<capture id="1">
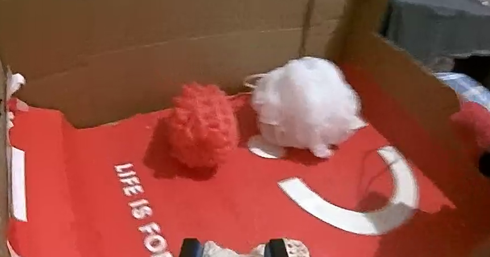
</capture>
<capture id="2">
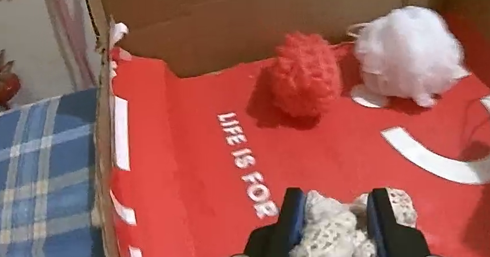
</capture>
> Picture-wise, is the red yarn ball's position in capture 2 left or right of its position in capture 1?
right
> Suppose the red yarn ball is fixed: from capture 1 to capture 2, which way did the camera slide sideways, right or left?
left
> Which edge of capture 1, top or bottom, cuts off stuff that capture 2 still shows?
bottom
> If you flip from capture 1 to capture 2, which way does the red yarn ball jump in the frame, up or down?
up
